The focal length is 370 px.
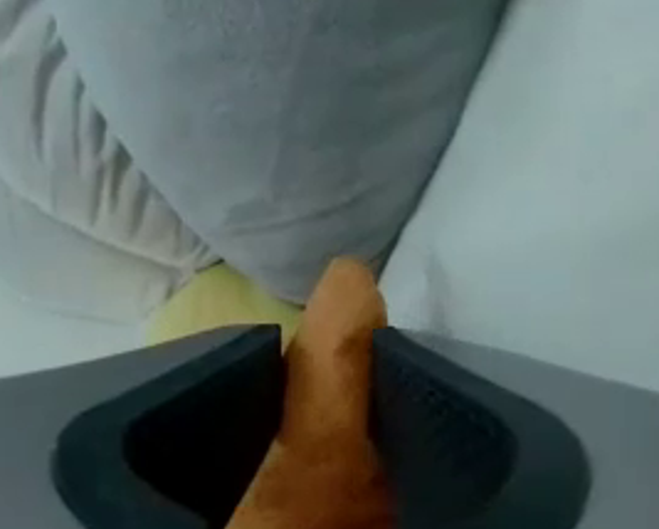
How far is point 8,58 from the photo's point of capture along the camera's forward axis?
16.2 cm

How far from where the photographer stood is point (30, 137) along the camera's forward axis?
7.97 inches

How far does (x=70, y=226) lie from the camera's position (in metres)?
0.315

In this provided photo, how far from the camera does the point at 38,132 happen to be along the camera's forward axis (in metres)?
0.200

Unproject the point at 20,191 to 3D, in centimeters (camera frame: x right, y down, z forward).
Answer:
(-26.7, -4.5, 26.7)

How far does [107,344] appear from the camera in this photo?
1.433 ft

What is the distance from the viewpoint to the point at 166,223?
0.285 metres

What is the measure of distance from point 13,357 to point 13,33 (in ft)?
1.359

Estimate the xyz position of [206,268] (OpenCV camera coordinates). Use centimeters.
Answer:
(-11.8, 0.7, 35.8)

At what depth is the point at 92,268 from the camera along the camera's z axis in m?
0.356

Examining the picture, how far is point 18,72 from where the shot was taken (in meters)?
0.169

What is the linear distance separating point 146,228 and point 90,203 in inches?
1.91

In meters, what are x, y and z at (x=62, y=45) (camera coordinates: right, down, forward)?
(-0.162, -0.118, 0.167)

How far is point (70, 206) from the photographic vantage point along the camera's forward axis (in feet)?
0.856
